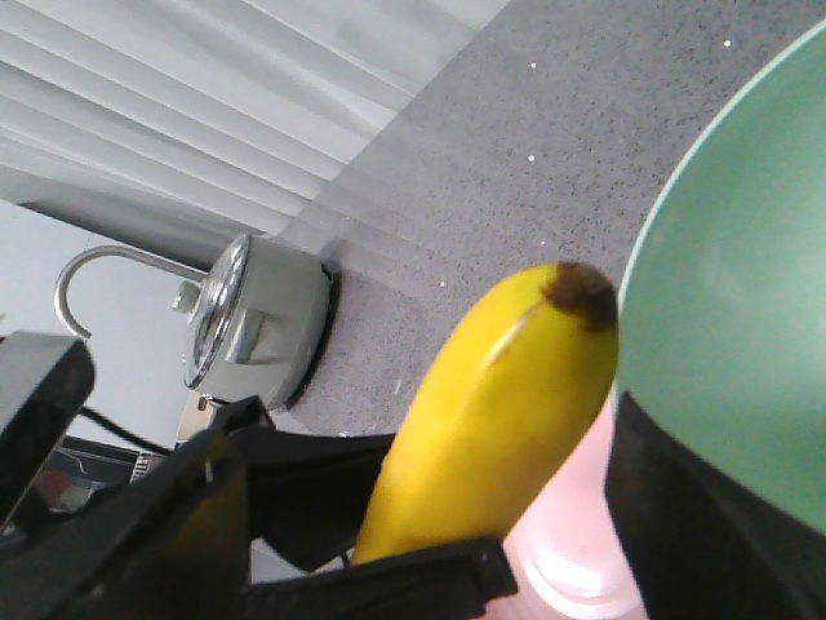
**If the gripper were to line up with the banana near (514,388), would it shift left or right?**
right

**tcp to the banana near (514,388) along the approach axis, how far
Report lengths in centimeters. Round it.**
2

